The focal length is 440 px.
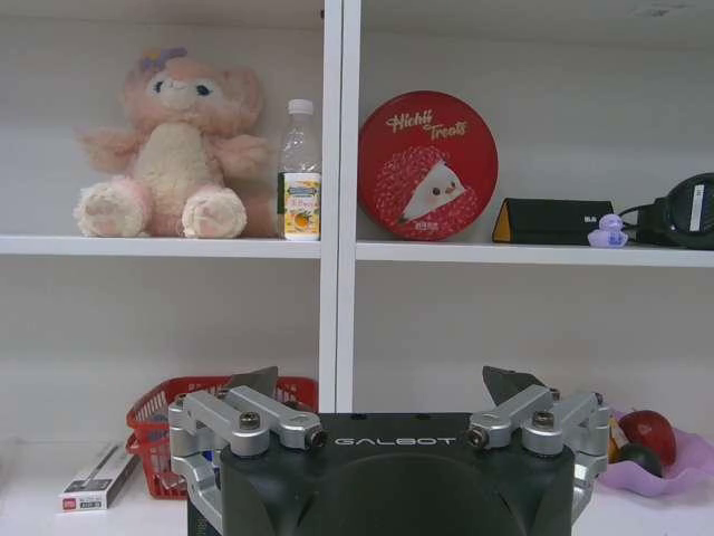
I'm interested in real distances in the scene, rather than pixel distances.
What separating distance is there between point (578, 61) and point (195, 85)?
0.60 meters

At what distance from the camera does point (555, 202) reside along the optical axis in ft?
2.14

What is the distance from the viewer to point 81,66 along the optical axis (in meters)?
0.67

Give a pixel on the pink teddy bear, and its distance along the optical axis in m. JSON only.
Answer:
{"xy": [170, 146], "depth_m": 0.572}

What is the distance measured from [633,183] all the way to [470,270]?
12.39 inches

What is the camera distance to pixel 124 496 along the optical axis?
1.909 feet

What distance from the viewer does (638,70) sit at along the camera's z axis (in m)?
0.72

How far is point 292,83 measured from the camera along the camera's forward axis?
68.6cm

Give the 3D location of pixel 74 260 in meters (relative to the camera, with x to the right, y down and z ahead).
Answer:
(-0.450, -0.021, 0.693)

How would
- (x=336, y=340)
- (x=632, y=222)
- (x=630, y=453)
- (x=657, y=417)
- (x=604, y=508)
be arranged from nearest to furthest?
(x=336, y=340) < (x=604, y=508) < (x=630, y=453) < (x=657, y=417) < (x=632, y=222)

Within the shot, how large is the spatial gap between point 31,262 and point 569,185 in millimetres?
880

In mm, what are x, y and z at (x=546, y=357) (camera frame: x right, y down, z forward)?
(329, 147, 764)

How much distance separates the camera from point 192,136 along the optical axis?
22.99 inches

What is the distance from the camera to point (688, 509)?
1.904ft

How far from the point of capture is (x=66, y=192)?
0.68m

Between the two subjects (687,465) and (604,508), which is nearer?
(604,508)

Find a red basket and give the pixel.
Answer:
[156, 414]

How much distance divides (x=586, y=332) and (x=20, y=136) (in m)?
0.97

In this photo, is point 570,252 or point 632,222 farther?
point 632,222
